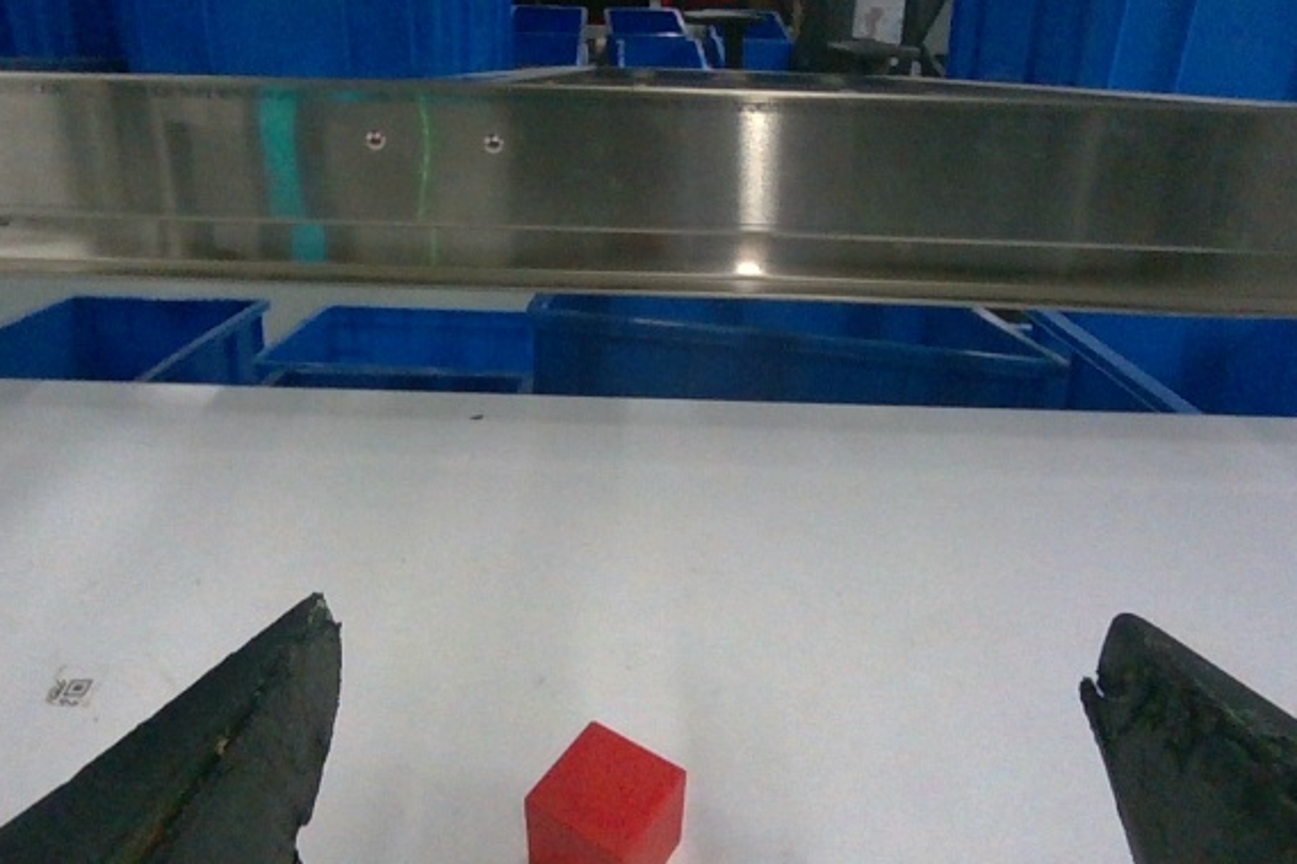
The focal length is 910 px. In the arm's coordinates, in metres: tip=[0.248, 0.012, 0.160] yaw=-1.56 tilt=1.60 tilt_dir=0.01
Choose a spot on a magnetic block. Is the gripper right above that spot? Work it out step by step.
Magnetic block: at (605, 824)
Where the gripper would land: below the image
Error right in the image ≈ -0.014 m
Error up in the image ≈ 0.092 m
Image right, in the arm's axes = (cos(yaw), sin(yaw)) = (cos(-1.56), sin(-1.56)) = (0.011, -1.000)
Image up, in the arm's axes = (-sin(yaw), cos(yaw)) = (1.000, 0.011)
Move = error right · image right + error up · image up = -0.014 · (0.011, -1.000) + 0.092 · (1.000, 0.011) = (0.092, 0.015) m
Target = tip + move = (0.248, 0.012) + (0.092, 0.015) = (0.340, 0.027) m
Length of the move = √(0.092² + 0.015²) = 0.093 m
Lined up (within 0.02 m)? 0.093 ≥ 0.02, so no
